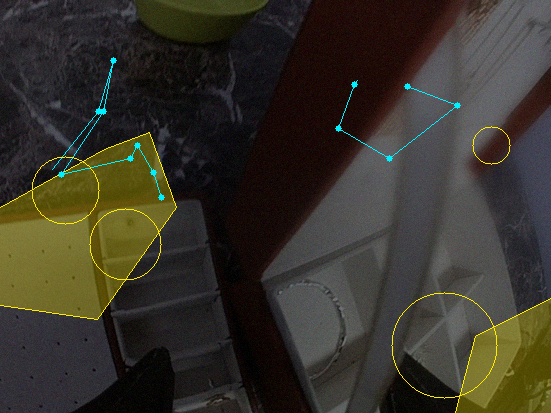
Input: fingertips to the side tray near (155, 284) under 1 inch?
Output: nope
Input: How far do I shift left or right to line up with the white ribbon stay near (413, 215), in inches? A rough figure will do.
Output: 1 inch to the right
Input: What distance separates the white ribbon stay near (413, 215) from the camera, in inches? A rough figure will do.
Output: 2 inches
